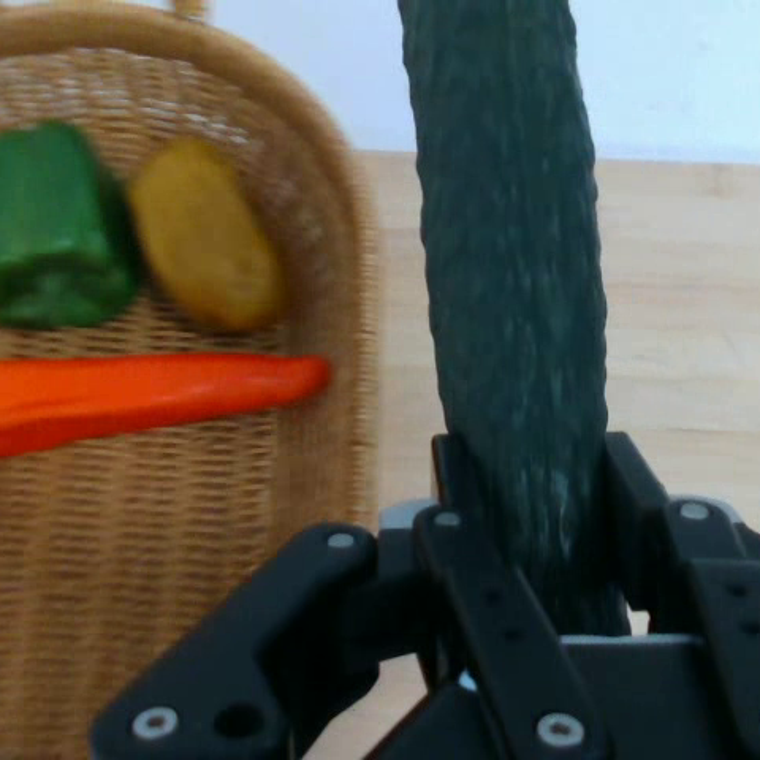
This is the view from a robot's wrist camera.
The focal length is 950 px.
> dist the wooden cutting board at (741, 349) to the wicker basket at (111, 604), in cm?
30.6 cm.
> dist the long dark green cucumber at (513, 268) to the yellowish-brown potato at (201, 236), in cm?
25.3 cm.
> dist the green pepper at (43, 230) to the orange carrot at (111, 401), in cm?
7.5 cm.
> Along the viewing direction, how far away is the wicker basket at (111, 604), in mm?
401 mm.
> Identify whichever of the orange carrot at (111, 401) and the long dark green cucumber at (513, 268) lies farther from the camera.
The orange carrot.
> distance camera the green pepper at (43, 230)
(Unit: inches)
15.3 in.
